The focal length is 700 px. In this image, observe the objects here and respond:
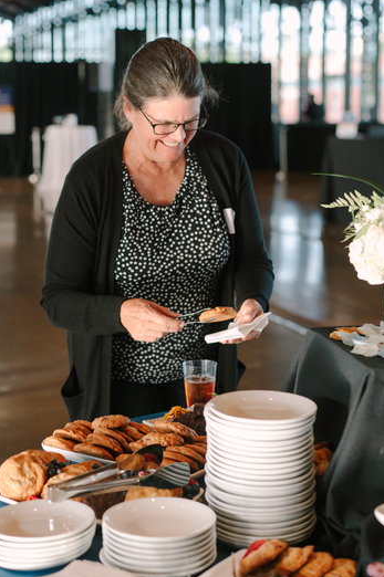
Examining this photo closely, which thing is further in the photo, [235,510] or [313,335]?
[313,335]

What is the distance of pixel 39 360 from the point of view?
15.1ft

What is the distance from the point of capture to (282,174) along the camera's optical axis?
17.0 metres

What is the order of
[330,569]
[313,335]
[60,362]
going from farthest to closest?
1. [60,362]
2. [313,335]
3. [330,569]

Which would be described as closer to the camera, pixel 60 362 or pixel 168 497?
pixel 168 497

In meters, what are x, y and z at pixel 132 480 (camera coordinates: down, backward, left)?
(0.32, -1.18, 0.10)

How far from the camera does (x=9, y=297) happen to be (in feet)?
20.0

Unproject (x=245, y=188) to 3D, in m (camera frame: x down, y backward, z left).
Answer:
(-0.30, -2.07, -0.16)

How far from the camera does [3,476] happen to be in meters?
1.25

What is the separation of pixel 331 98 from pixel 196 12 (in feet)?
17.6

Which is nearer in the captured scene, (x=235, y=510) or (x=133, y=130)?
(x=235, y=510)

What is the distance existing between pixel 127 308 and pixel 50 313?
0.85 feet

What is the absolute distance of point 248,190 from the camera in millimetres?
2078

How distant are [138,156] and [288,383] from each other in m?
0.81

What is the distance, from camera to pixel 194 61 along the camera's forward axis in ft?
5.80

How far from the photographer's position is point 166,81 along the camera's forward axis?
1702 millimetres

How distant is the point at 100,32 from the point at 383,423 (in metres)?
24.2

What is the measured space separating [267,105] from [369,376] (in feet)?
59.1

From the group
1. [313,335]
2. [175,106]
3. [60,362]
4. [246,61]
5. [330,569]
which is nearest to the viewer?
[330,569]

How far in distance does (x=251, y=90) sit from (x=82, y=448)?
58.3 feet

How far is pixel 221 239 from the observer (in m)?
1.99

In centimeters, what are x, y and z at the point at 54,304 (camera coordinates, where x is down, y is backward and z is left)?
(4, -184, 36)

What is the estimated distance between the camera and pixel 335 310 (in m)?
5.46
